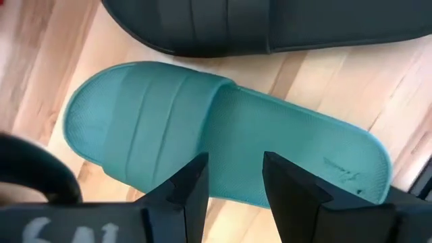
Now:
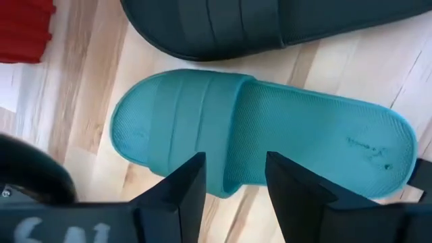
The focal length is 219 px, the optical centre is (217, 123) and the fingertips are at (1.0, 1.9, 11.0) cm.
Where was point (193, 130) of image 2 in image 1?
[159, 131]
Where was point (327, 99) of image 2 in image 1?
[308, 115]
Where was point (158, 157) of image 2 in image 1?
[116, 157]
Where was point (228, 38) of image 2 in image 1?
[209, 35]
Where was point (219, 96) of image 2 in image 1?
[193, 96]
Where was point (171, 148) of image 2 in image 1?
[132, 149]
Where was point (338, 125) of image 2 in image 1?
[316, 144]
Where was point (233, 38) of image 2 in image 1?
[215, 35]
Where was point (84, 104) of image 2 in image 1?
[37, 85]
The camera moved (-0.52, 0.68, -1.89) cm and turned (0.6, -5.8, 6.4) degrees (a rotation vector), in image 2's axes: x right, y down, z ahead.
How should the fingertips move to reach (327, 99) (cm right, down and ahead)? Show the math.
In image 1: (308, 115)
Lens distortion: small
Without the rotation = (308, 115) rotated by (-0.6, 5.8, -6.4) degrees = (334, 105)
Shift in x = 334 - 327 = 7 px, too small to triangulate
Depth by eye ≈ 17.3 cm
Right of the camera = (x - centre x) * depth / focal length = (327 - 217) * 17.3 / 219 = 8.7 cm
Down from the camera = (y - centre y) * depth / focal length = (99 - 123) * 17.3 / 219 = -1.9 cm
From the fingertips = (right, down, depth) - fingertips = (8.7, -1.9, 17.3) - (1.0, 1.9, 11.0) = (7.7, -3.8, 6.3) cm
If I closed now, would that point be between the fingertips? no
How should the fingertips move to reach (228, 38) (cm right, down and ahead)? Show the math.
In image 1: (209, 35)
Lens distortion: small
Without the rotation = (209, 35) rotated by (-0.6, 5.8, -6.4) degrees = (222, 38)
Shift in x = 222 - 228 = -6 px, too small to triangulate
Depth by eye ≈ 16.2 cm
Right of the camera = (x - centre x) * depth / focal length = (228 - 217) * 16.2 / 219 = 0.8 cm
Down from the camera = (y - centre y) * depth / focal length = (38 - 123) * 16.2 / 219 = -6.3 cm
From the fingertips = (right, down, depth) - fingertips = (0.8, -6.3, 16.2) - (1.0, 1.9, 11.0) = (-0.2, -8.2, 5.2) cm
If I closed now, would that point be between the fingertips? no
